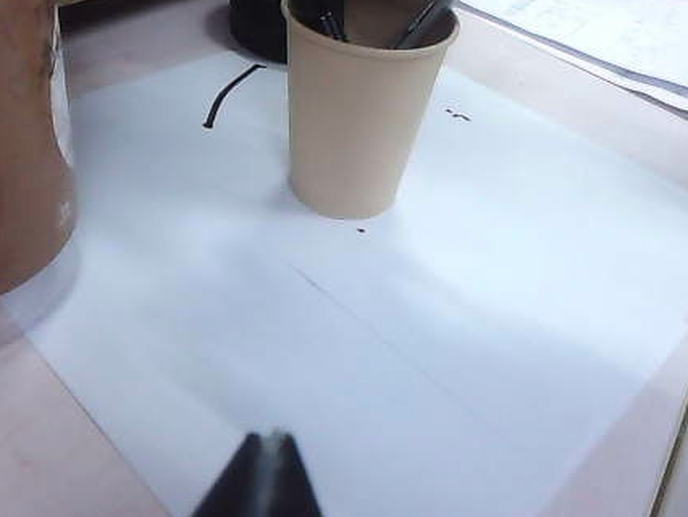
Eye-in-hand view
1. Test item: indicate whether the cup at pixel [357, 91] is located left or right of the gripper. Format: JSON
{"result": "right"}
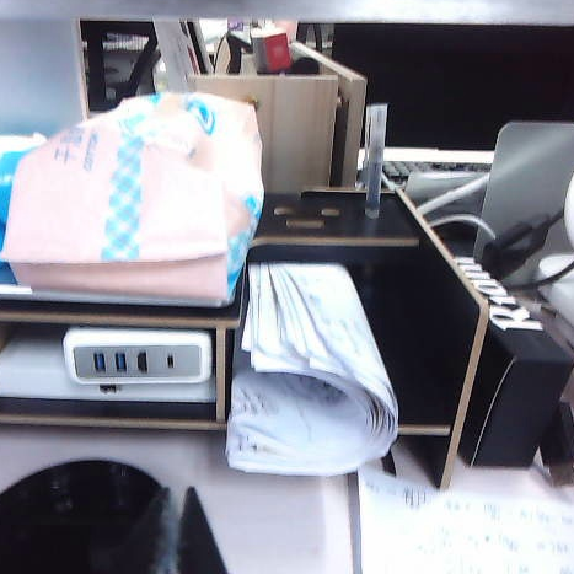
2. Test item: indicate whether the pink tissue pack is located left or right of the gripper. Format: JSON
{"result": "left"}
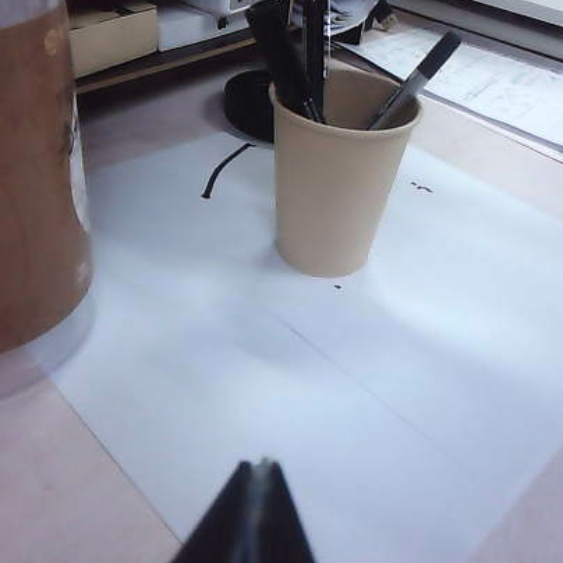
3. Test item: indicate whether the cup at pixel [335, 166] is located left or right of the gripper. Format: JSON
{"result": "right"}
